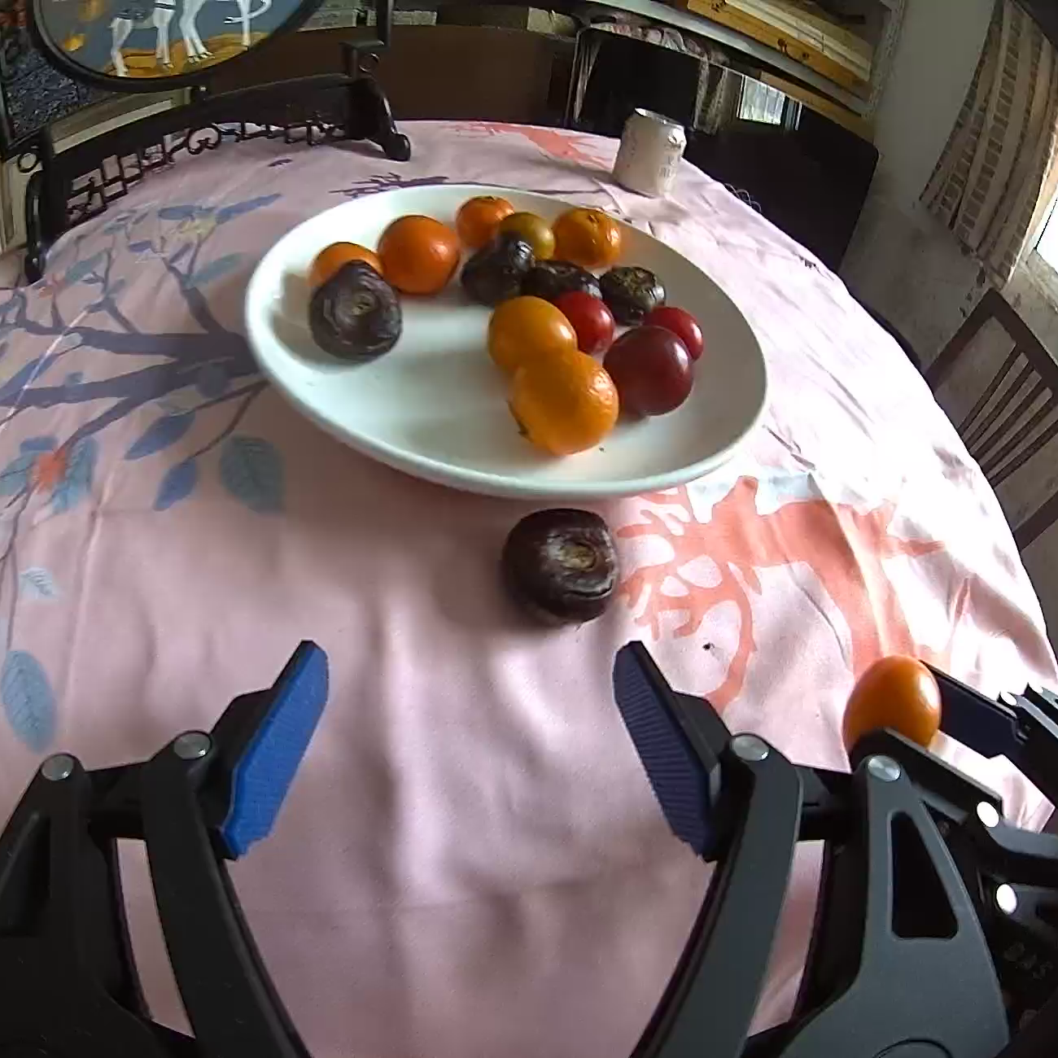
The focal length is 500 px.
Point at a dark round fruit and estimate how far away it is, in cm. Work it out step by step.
Position in the image: (561, 560)
Edge pixels: (503, 566), (617, 566)
Size in the image = 617 - 503 = 114 px
True size ≈ 3.7 cm
Distance = focal length * true size / size in the image = 500 * 3.7 / 114 = 16.2 cm
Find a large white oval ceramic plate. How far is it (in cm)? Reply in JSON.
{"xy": [426, 409], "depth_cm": 19.9}
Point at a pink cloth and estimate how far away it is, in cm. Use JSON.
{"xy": [91, 534], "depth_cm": 15.7}
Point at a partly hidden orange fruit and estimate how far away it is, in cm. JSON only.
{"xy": [417, 247], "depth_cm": 21.7}
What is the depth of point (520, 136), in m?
0.492
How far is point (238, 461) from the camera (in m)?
0.183
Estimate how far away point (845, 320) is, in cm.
31.4
